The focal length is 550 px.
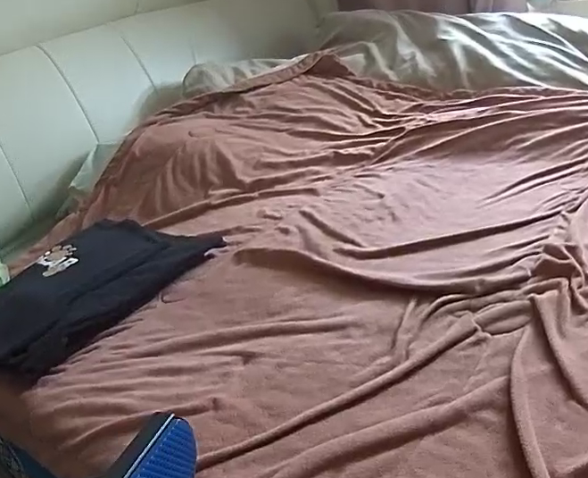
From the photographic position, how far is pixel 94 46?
4.695 ft

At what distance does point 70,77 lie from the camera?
1348mm

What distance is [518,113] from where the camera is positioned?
2.649 feet

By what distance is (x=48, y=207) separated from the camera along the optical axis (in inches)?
48.53

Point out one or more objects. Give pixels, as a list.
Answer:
- bedspread [522, 285]
- black garment [85, 289]

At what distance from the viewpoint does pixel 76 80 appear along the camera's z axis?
53.40 inches

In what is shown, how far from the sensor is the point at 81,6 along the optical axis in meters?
1.410
